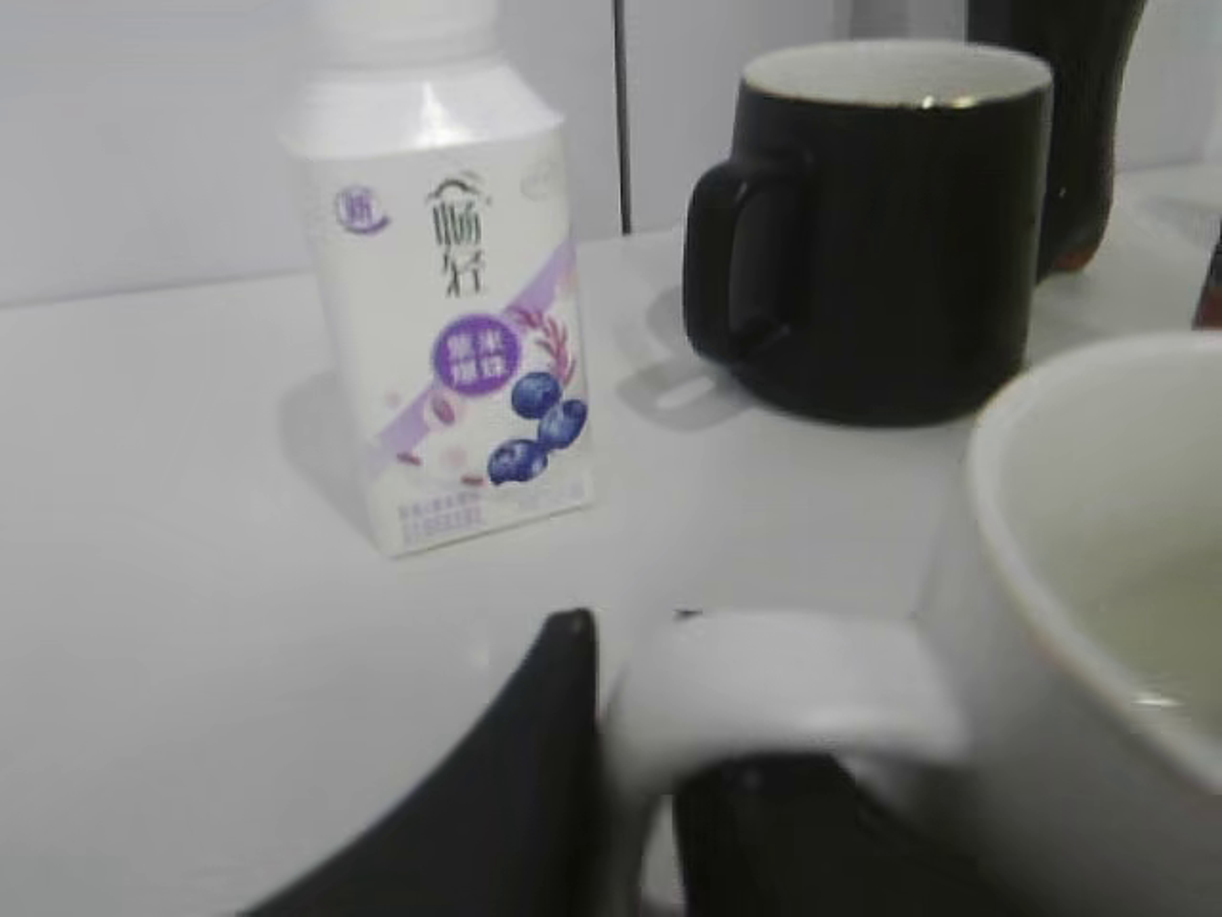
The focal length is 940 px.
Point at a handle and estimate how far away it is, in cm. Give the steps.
Position in the image: (732, 182)
Edge pixels: (702, 353), (755, 160)
Span in pixels = sqrt((755 - 702)**2 + (353 - 160)**2) = 200 px
Real span ~ 5.0 cm
Distance from the camera = focal length * real span / span in pixels = 940 * 5.0 / 200 = 23.5 cm
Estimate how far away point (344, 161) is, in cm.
17.3
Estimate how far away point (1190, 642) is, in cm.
11.2
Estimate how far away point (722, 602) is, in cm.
19.8
